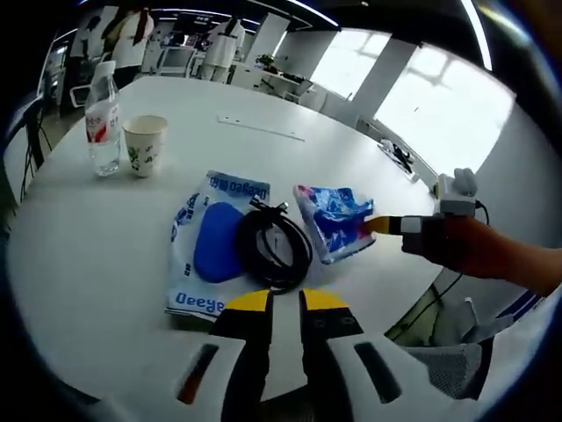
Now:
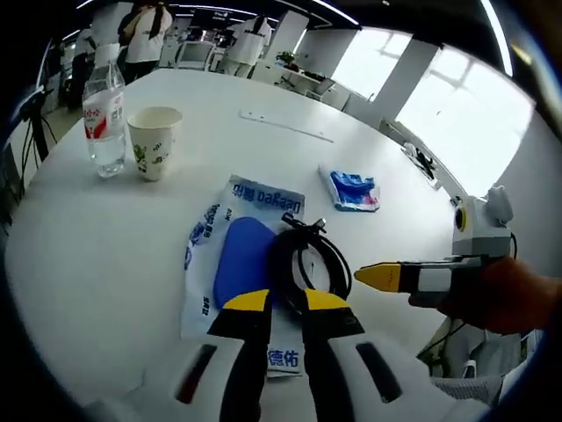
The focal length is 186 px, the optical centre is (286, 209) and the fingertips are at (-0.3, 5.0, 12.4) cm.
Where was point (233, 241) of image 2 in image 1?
[209, 221]
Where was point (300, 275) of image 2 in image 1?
[265, 248]
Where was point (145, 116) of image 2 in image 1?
[138, 123]
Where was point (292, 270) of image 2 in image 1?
[258, 243]
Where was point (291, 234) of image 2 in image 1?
[257, 214]
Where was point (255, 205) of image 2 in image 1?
[228, 193]
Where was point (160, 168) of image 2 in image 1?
[150, 166]
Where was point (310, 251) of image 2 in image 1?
[274, 230]
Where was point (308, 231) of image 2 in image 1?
[271, 212]
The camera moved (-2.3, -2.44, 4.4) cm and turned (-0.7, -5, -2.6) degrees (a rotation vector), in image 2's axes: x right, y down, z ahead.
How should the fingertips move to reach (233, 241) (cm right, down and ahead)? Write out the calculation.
Same point in image 1: (209, 221)
Lens distortion: small
Without the rotation = (209, 221) rotated by (0.7, 5, 2.6) degrees = (227, 215)
Disparity in y = 215 - 241 = -26 px
Pixels from centre = 215 - 209 = 6 px
Depth = (focal length * move down - pixels from centre * move ahead) / disparity = (186 * (-2.44) - 6 * 4.4) / (-26) = (-453.84 - 26.4) / (-26) = -480.24 / (-26) = 18.5 cm
Right of the camera ~ -5.6 cm
Down from the camera ~ 3.3 cm
From the fingertips = (right, down, depth) - fingertips = (-5.6, 3.3, 18.5) - (-0.3, 5.0, 12.4) = (-5.3, -1.7, 6.1) cm
Is that point where the fingertips would close? no
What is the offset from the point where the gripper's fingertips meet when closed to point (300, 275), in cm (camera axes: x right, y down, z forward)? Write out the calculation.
Same point in image 1: (265, 248)
Lens distortion: too large to triangulate
Estimated depth ~ 18.5 cm
Right of the camera ~ 1.5 cm
Down from the camera ~ 6.9 cm
From the fingertips = (right, down, depth) - fingertips = (1.5, 6.9, 18.5) - (-0.3, 5.0, 12.4) = (1.8, 1.9, 6.1) cm
Is that point where the fingertips would close? no
